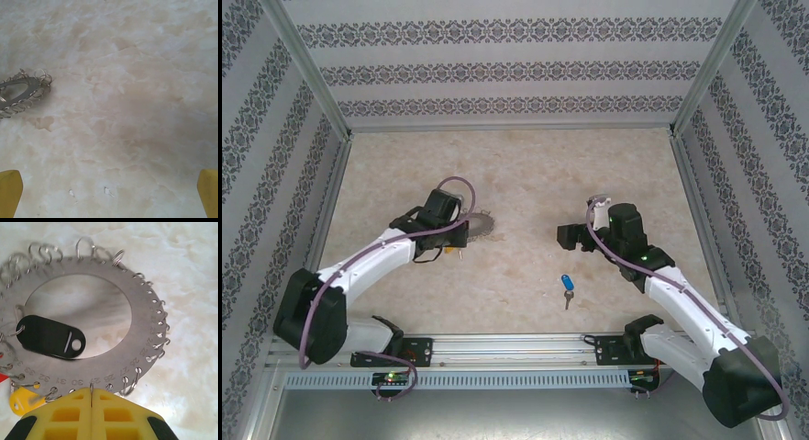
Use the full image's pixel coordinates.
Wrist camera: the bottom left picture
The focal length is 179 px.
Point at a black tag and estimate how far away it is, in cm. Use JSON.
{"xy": [50, 335], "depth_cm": 14.4}
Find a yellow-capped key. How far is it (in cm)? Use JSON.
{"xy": [23, 400], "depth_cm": 15.3}
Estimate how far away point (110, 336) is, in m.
0.19
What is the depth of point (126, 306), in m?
0.19
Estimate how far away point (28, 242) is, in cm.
17.6
